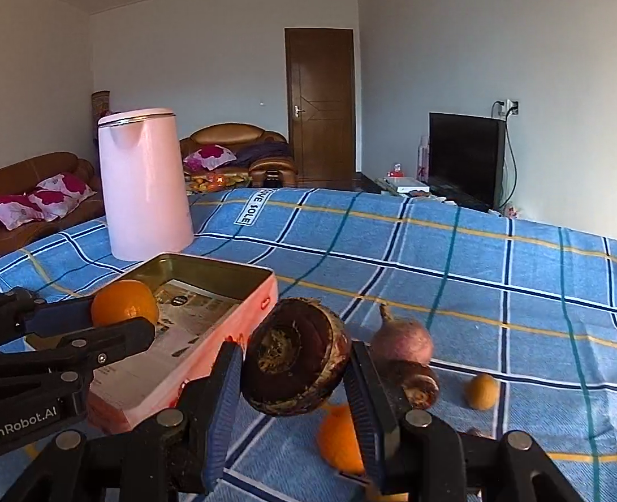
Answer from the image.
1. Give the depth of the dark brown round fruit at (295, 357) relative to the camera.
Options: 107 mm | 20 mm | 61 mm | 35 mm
107 mm
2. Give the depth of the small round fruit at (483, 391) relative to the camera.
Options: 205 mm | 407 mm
205 mm
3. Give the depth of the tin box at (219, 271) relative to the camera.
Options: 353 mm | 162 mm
353 mm
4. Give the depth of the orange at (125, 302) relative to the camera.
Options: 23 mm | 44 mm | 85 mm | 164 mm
164 mm
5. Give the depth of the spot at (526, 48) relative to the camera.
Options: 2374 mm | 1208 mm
1208 mm
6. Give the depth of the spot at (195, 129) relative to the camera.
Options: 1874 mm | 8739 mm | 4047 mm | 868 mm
4047 mm
